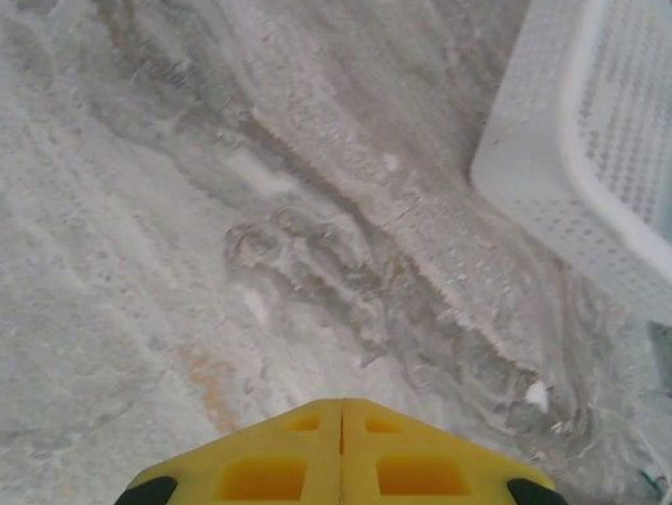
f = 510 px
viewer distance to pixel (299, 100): 10.7 in
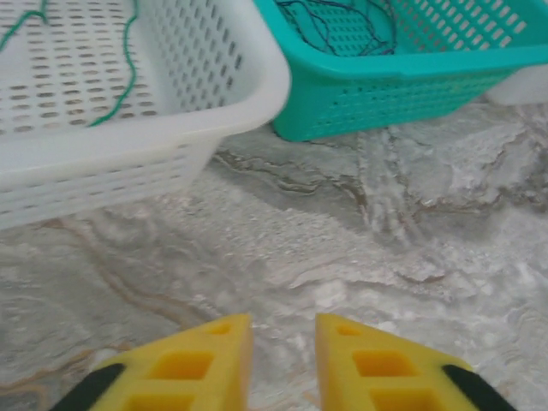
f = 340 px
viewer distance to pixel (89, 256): 7.6 in
